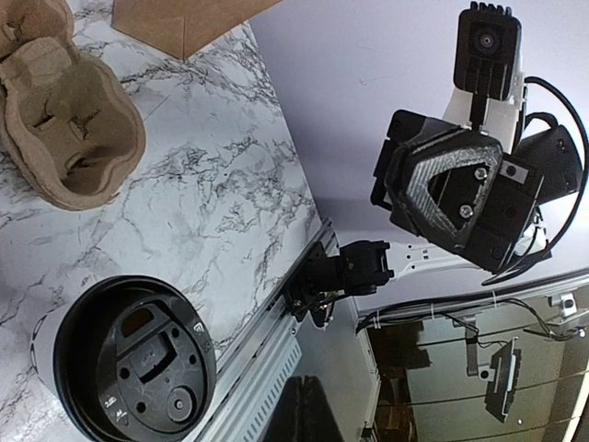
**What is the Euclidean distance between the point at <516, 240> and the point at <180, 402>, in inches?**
8 inches

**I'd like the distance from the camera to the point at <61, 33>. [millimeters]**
149 millimeters

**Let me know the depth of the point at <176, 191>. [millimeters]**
313 millimeters

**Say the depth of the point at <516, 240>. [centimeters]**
14 centimeters

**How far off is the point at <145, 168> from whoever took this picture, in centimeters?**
28 centimeters

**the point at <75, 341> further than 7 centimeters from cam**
Yep

